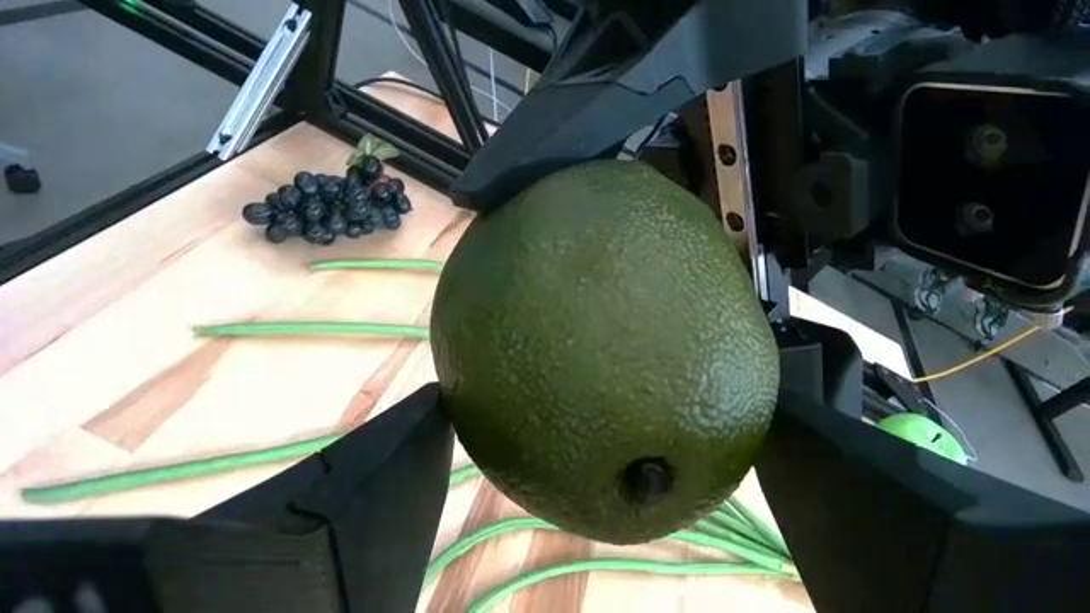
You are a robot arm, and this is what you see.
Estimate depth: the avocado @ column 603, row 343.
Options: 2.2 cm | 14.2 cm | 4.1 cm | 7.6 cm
7.6 cm
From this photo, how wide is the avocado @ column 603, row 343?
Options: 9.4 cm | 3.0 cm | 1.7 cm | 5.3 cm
5.3 cm
